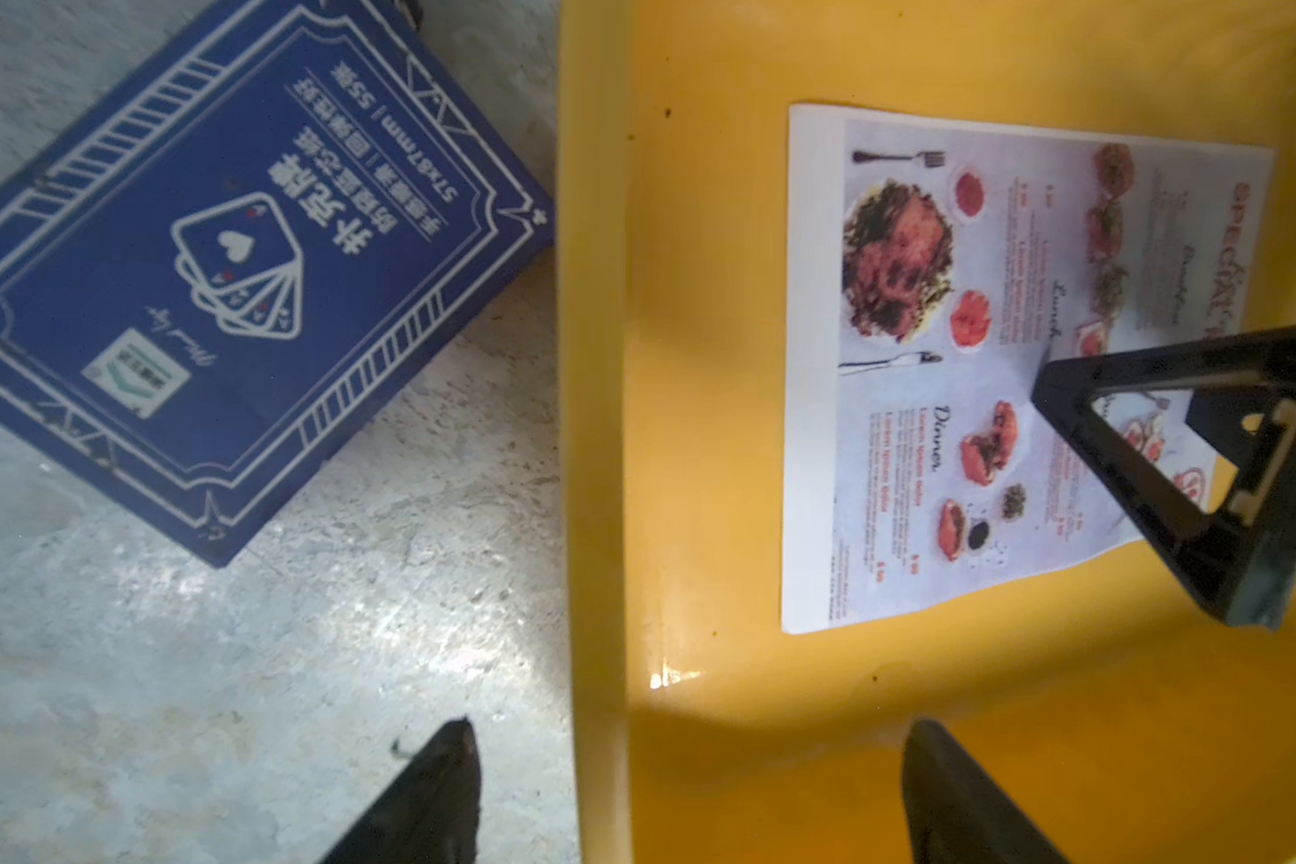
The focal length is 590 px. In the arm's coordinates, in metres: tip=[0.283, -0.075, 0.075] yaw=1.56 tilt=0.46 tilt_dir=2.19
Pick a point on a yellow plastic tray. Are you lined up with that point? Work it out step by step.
Yellow plastic tray: pixel (1280, 6)
Where the gripper would land: (596, 562)
Error right in the image ≈ 0.199 m
Error up in the image ≈ 0.139 m
Image right, in the arm's axes = (cos(yaw), sin(yaw)) = (cos(1.56), sin(1.56)) = (0.011, 1.000)
Image up, in the arm's axes = (-sin(yaw), cos(yaw)) = (-1.000, 0.011)
Move = error right × image right + error up × image up = 0.199 × (0.011, 1.000) + 0.139 × (-1.000, 0.011) = (-0.137, 0.201) m
Goal = tip + move = (0.283, -0.075) + (-0.137, 0.201) = (0.146, 0.126) m
Length of the move = √((-0.137)² + 0.201²) = 0.243 m
Lined up (within 0.02 m)? 0.243 ≥ 0.02, so no
